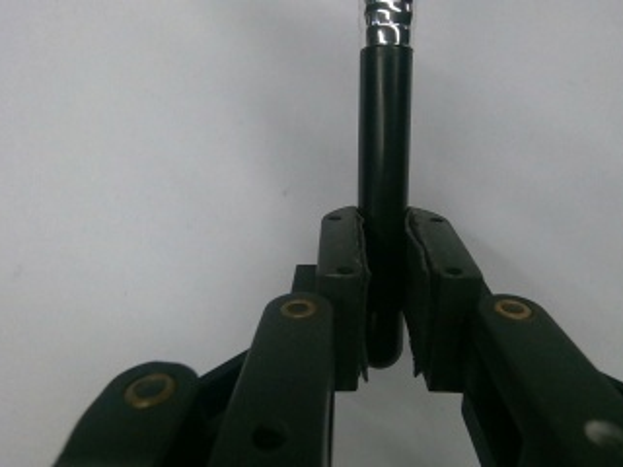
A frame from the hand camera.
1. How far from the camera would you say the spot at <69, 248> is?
Approximately 14.3 cm.
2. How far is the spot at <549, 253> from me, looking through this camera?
12.8 cm.
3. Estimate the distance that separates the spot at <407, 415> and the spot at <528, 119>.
Best guess: 10.4 cm.
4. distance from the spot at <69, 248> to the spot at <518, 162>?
My estimate is 14.9 cm.
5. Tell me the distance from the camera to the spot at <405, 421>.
It's roughly 12.3 cm from the lens.
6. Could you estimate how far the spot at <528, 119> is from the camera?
Somewhere near 13.7 cm.
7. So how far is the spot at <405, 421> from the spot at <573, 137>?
Straight line: 10.7 cm.
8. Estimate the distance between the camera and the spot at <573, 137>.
13.4 cm from the camera.
